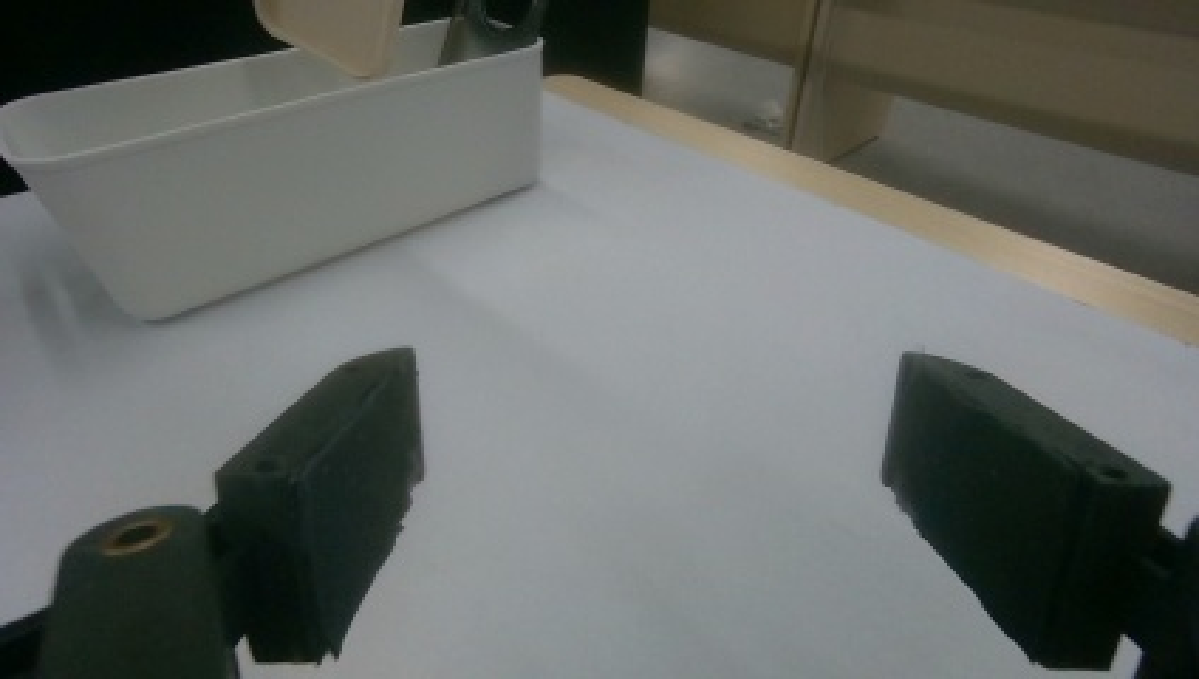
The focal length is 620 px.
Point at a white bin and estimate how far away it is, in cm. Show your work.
Pixel: (219, 173)
Opposite edges: (52, 215), (539, 125)
Size in pixels = √((539 − 52)² + (215 − 125)²) = 495 px
True size ≈ 25.6 cm
Depth = focal length × true size ÷ size in pixels = 620 × 25.6 ÷ 495 = 32.1 cm
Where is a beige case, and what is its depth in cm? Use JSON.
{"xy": [343, 29], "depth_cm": 32.3}
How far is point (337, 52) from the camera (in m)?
0.330
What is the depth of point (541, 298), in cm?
33.7
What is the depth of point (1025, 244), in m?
0.413
